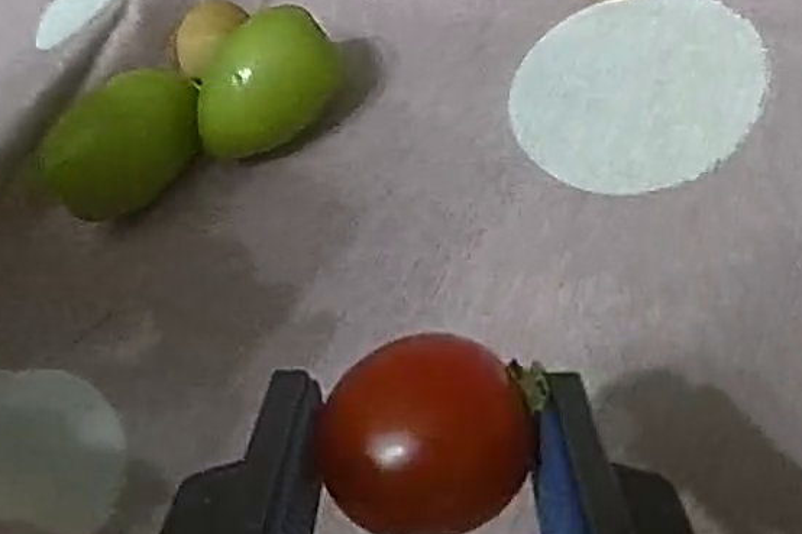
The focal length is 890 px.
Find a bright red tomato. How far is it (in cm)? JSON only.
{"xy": [426, 436], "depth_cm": 10.4}
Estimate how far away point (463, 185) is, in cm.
22.4
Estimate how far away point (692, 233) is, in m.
0.195
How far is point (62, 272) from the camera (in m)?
0.240
